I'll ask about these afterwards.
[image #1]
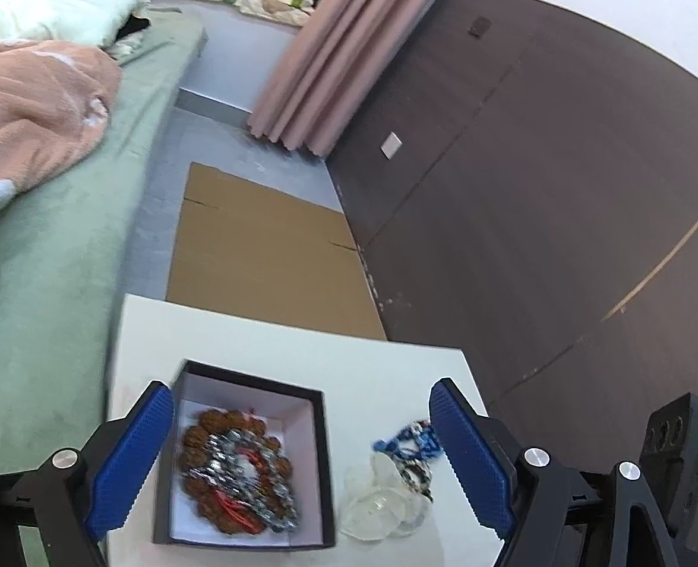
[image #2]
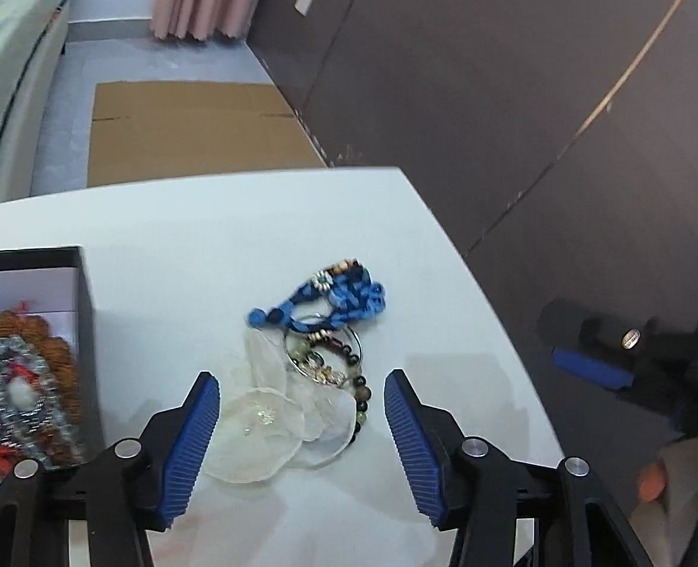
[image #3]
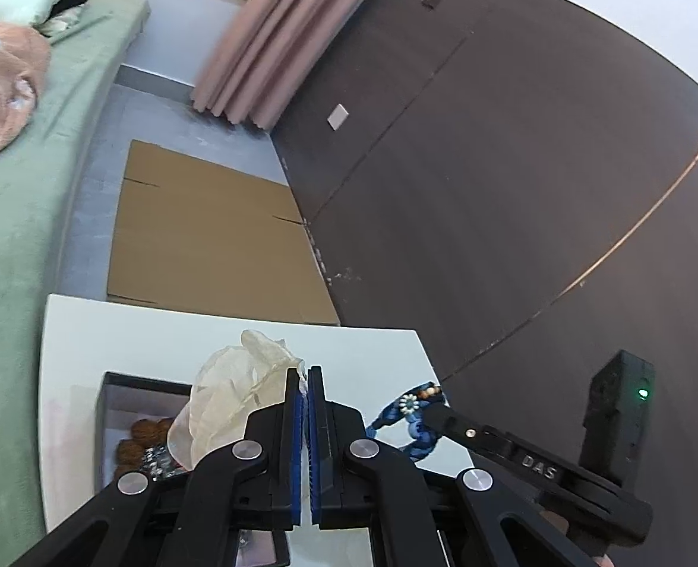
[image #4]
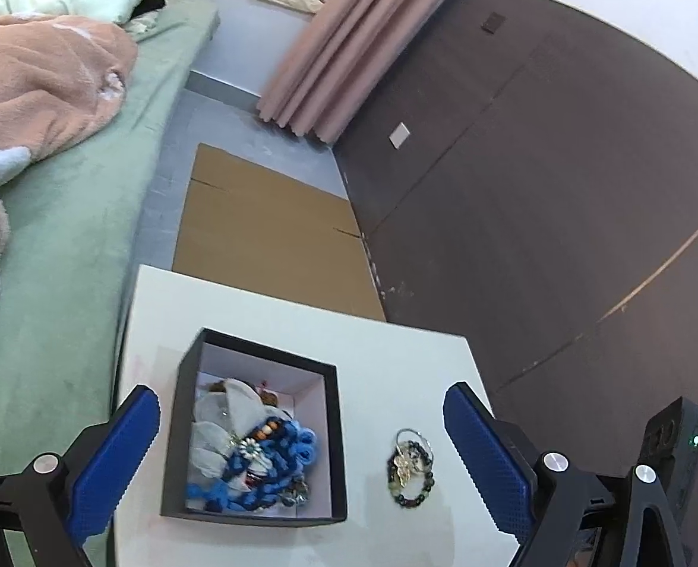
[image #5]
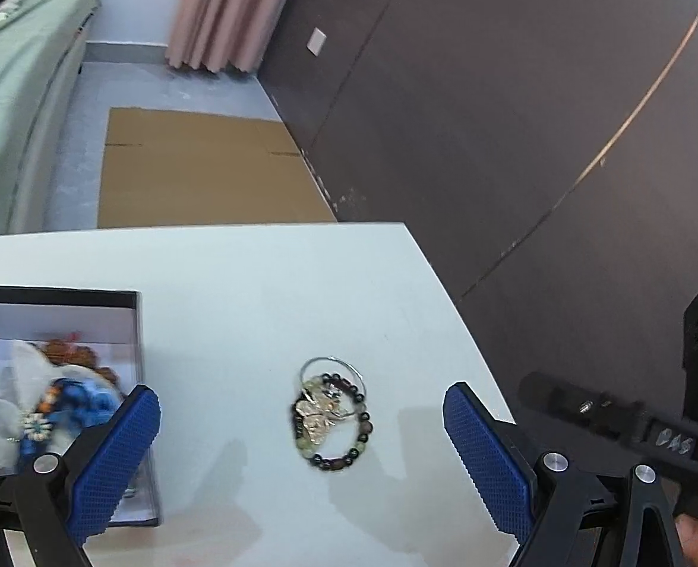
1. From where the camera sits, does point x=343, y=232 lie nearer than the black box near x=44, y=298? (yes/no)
no
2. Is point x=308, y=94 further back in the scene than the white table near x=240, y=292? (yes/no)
yes
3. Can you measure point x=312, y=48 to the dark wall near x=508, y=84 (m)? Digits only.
0.853
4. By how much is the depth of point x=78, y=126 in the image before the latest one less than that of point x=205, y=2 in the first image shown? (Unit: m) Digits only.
0.812
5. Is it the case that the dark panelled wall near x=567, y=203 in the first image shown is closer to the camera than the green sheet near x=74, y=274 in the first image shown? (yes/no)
no
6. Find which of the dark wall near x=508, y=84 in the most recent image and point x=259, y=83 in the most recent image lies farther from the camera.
point x=259, y=83 in the most recent image
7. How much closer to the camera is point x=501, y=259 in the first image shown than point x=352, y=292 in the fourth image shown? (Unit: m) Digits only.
0.303
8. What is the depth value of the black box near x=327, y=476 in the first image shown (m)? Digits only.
0.224
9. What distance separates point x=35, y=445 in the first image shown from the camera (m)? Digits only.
0.157
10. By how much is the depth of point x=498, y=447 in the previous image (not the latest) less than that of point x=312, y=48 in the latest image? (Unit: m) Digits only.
1.095
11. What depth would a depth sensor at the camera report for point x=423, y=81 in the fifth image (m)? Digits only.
0.816
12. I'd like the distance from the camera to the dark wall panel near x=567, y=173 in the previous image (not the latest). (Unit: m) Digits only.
0.797
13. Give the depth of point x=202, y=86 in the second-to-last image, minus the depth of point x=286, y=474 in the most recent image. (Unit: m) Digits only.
1.237
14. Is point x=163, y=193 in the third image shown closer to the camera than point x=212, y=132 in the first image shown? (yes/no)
yes
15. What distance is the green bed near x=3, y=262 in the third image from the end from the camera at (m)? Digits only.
0.197
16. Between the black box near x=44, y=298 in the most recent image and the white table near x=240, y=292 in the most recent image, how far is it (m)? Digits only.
0.149
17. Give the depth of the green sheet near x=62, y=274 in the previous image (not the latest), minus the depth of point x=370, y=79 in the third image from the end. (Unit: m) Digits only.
-1.005
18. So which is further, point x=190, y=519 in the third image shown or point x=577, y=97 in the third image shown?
point x=577, y=97 in the third image shown
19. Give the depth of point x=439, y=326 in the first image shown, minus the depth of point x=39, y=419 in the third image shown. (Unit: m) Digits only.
0.875
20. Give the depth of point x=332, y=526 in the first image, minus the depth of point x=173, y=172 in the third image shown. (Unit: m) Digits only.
-0.911
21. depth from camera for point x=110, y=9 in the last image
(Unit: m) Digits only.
0.952
